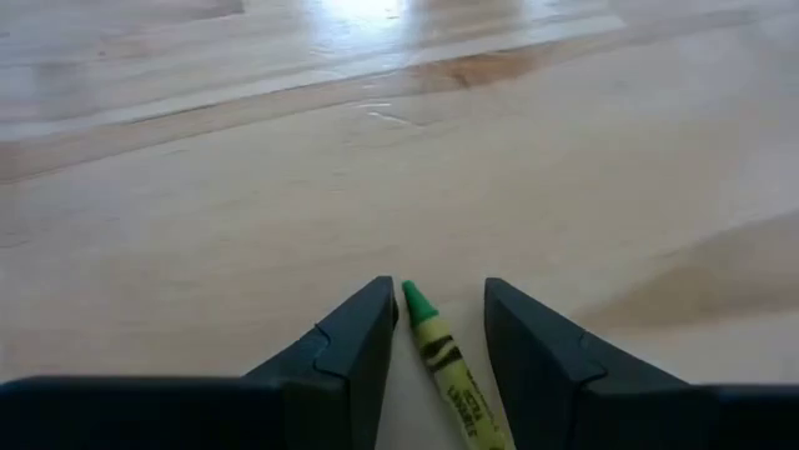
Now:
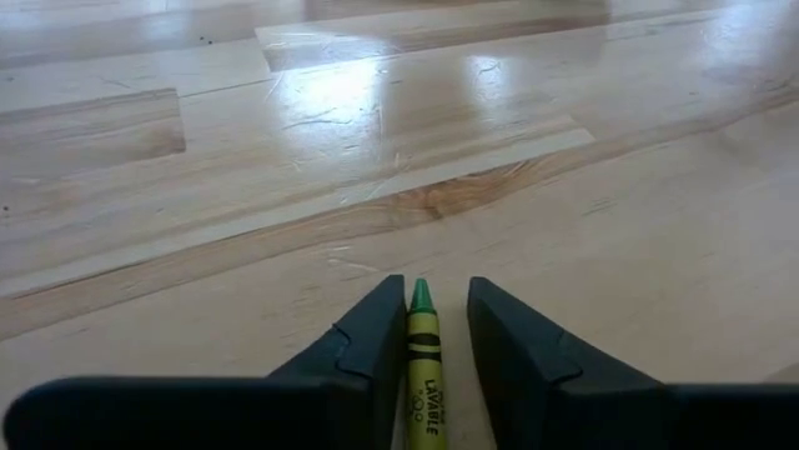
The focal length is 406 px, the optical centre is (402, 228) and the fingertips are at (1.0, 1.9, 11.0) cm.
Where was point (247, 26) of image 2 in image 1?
out of view
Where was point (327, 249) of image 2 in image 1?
[369, 104]
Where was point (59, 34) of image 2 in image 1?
out of view
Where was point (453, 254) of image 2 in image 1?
[481, 118]
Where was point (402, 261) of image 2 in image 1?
[433, 119]
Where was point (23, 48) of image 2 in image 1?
out of view
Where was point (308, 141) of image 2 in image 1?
[354, 11]
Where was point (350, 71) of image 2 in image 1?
out of view
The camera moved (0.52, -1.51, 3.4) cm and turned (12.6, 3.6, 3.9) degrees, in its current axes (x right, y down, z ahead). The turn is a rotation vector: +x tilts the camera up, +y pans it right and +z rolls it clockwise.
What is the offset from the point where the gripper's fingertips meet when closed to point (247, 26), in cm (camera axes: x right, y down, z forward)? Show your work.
Same point in image 1: out of view, so can't triangulate
Estimated depth ≈ 17.4 cm
Right of the camera = (x - centre x) · depth / focal length = (247 - 402) · 17.4 / 406 = -6.6 cm
Down from the camera = (y - centre y) · depth / focal length = (26 - 228) · 17.4 / 406 = -8.7 cm
Offset = (right, down, depth) - fingertips = (-6.6, -8.7, 17.4) - (1.0, 1.9, 11.0) = (-7.6, -10.6, 6.4) cm
Between the fingers? no
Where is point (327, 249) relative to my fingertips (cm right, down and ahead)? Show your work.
Same point in image 1: (369, 104)
Lens distortion: small
With the camera's turn undone = (369, 104) rotated by (-12.6, -3.6, -3.9) degrees = (340, 200)
Disparity in y = 200 - 249 = -49 px
Pixels from centre = 200 - 228 = -28 px
Depth = (focal length · move down - pixels from centre · move ahead) / disparity = (406 · (-1.51) - (-28) · 3.4) / (-49) = (-613.06 - (-95.2)) / (-49) = -517.86 / (-49) = 10.6 cm
Right of the camera = (x - centre x) · depth / focal length = (327 - 402) · 10.6 / 406 = -2.0 cm
Down from the camera = (y - centre y) · depth / focal length = (249 - 228) · 10.6 / 406 = 0.5 cm
Offset = (right, down, depth) - fingertips = (-2.0, 0.5, 10.6) - (1.0, 1.9, 11.0) = (-3.0, -1.4, -0.4) cm
Between the fingers? maybe
